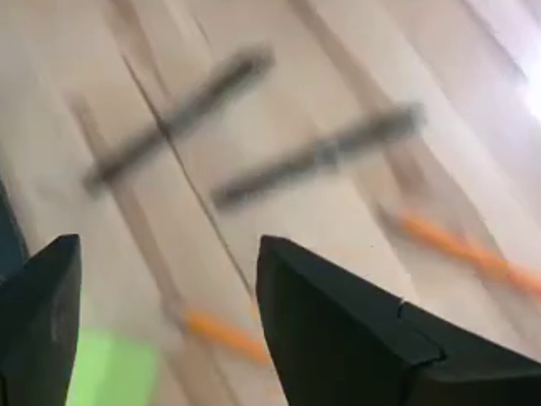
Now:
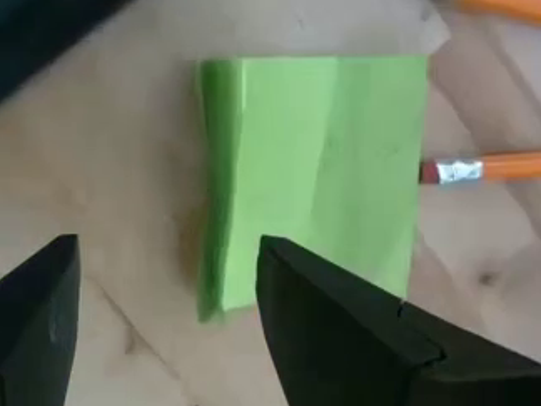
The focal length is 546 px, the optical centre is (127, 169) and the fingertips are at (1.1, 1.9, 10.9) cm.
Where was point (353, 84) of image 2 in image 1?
[117, 364]
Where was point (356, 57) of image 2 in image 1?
[123, 343]
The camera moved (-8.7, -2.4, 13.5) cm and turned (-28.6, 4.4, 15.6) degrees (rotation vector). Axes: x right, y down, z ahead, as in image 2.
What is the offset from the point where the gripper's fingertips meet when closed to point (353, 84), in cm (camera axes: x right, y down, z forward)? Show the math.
In image 1: (117, 364)
Lens distortion: small
Without the rotation = (117, 364) rotated by (28.6, -4.4, -15.6) degrees = (90, 88)
Parallax in x = 90 - 353 = -263 px
Pixels from centre = 90 - 127 = -37 px
Depth = (focal length * move right - pixels from centre * move ahead) / parallax = (546 * (-8.7) - (-37) * 13.5) / (-263) = (-4750.2 - (-499.5)) / (-263) = -4250.7 / (-263) = 16.2 cm
Right of the camera = (x - centre x) * depth / focal length = (353 - 127) * 16.2 / 546 = 6.7 cm
Down from the camera = (y - centre y) * depth / focal length = (84 - 169) * 16.2 / 546 = -2.5 cm
From the fingertips = (right, down, depth) - fingertips = (6.7, -2.5, 16.2) - (1.1, 1.9, 10.9) = (5.6, -4.4, 5.3) cm
Between the fingers? no
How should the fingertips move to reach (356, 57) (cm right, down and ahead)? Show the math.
In image 1: (123, 343)
Lens distortion: small
Without the rotation = (123, 343) rotated by (28.6, -4.4, -15.6) degrees = (90, 67)
Parallax in x = 90 - 356 = -266 px
Pixels from centre = 90 - 127 = -37 px
Depth = (focal length * move right - pixels from centre * move ahead) / parallax = (546 * (-8.7) - (-37) * 13.5) / (-266) = (-4750.2 - (-499.5)) / (-266) = -4250.7 / (-266) = 16.0 cm
Right of the camera = (x - centre x) * depth / focal length = (356 - 127) * 16.0 / 546 = 6.7 cm
Down from the camera = (y - centre y) * depth / focal length = (57 - 169) * 16.0 / 546 = -3.3 cm
From the fingertips = (right, down, depth) - fingertips = (6.7, -3.3, 16.0) - (1.1, 1.9, 10.9) = (5.6, -5.2, 5.1) cm
Between the fingers? no
